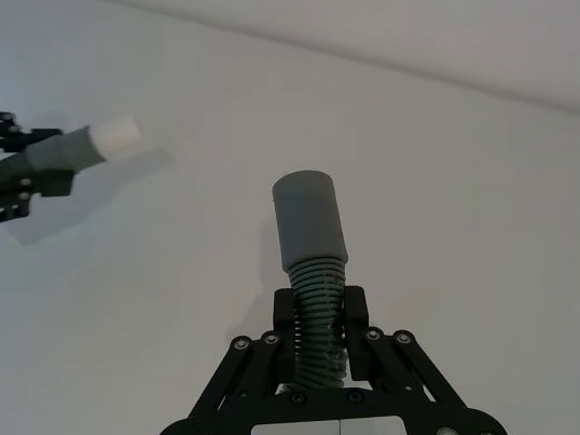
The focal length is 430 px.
Compute the depth of point (17, 315) in camera coordinates. Roughly is fine. Spell it out.

Twenty-seven centimetres

Compute the depth of point (26, 375) in camera coordinates. Roughly is fine. Spell it out.

Twenty-six centimetres

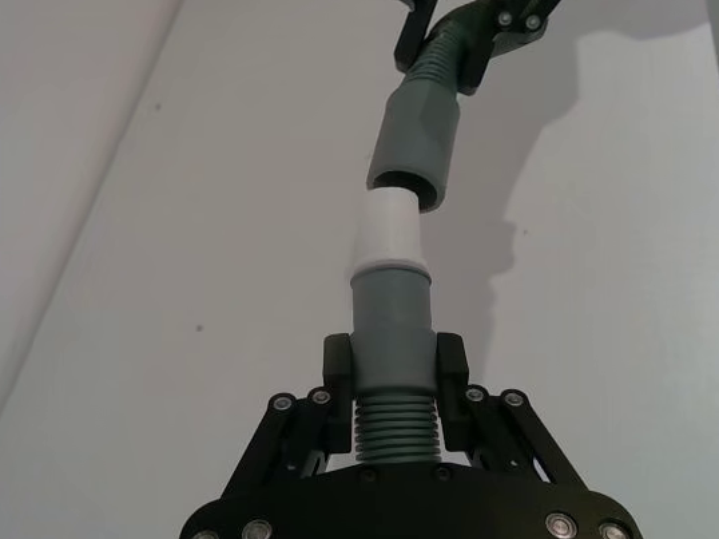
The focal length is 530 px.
Compute the depth of point (279, 522) in camera coordinates. Roughly is fine. Spell it out.

Ten centimetres

Compute the depth of point (528, 228) in camera coordinates. Roughly is fine. Spell it out.

Thirty-three centimetres

